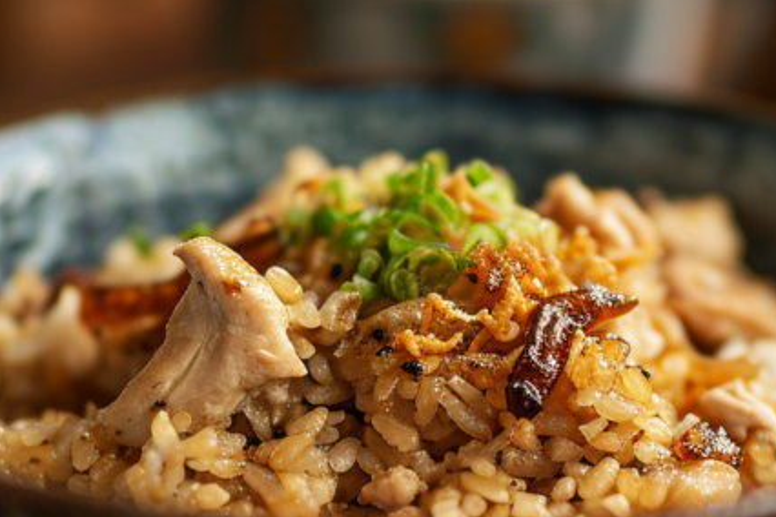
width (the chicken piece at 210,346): 14 millimeters
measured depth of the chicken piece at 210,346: 259 millimeters
